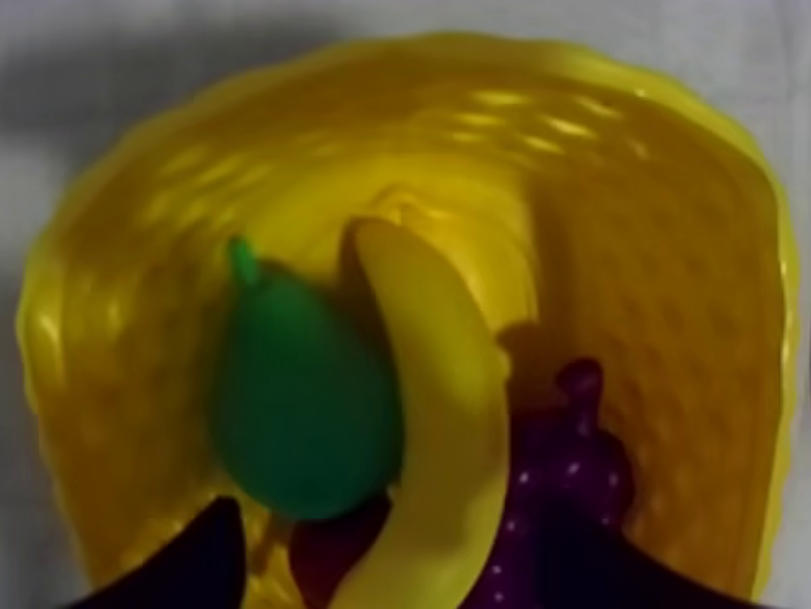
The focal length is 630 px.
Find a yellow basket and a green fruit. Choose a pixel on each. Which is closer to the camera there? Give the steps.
Yellow basket: pixel (543, 227), depth ≈ 21.3 cm
Green fruit: pixel (305, 410), depth ≈ 19.2 cm
Compare the depths: 19.2 < 21.3
Answer: green fruit
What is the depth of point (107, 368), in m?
0.17
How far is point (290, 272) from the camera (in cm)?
21.2
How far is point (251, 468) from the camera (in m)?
0.20
